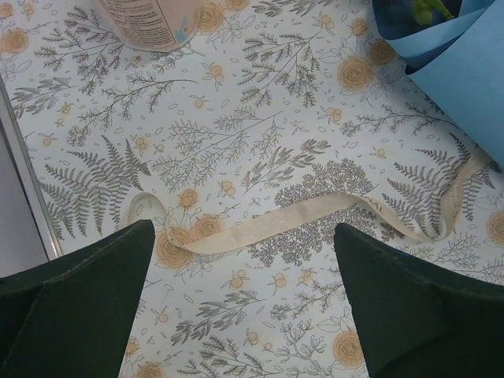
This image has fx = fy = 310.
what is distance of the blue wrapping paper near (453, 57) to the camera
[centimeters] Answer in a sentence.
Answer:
The image puts the blue wrapping paper near (453, 57) at a depth of 27.0 cm.
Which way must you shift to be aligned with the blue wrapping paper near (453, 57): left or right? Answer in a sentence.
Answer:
Relative to the end effector, the blue wrapping paper near (453, 57) falls on the right.
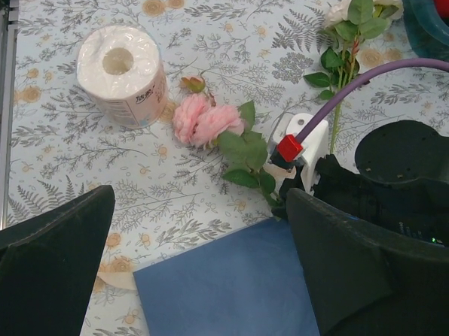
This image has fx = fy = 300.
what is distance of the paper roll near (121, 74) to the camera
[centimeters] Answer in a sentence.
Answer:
The image puts the paper roll near (121, 74) at a depth of 36.9 cm.
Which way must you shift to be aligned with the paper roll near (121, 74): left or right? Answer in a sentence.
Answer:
Relative to the end effector, the paper roll near (121, 74) falls on the left.
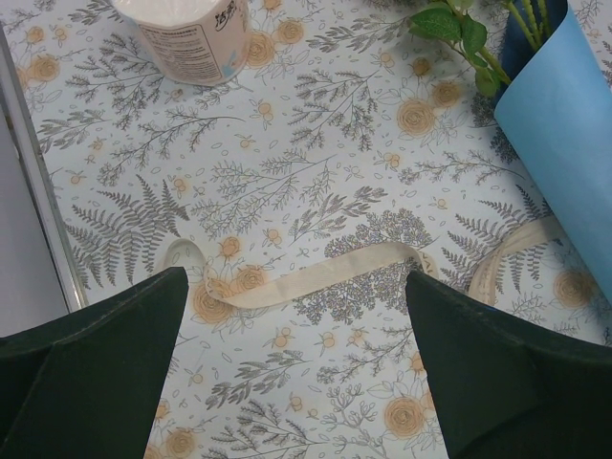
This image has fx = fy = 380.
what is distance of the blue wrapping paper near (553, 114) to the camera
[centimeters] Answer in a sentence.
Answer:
The image puts the blue wrapping paper at a depth of 31.3 cm.
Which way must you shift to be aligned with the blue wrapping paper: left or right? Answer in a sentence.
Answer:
Relative to the end effector, the blue wrapping paper falls on the right.
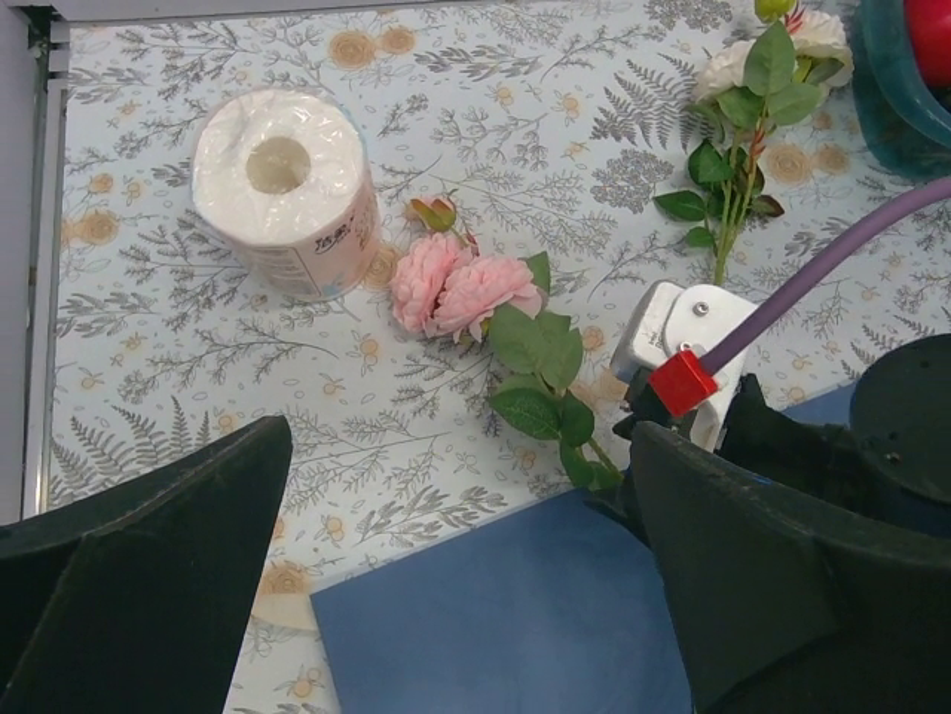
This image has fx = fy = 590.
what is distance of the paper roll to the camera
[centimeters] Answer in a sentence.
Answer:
The image puts the paper roll at a depth of 35.8 cm.
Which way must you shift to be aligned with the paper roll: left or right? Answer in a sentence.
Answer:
Relative to the end effector, the paper roll falls on the left.
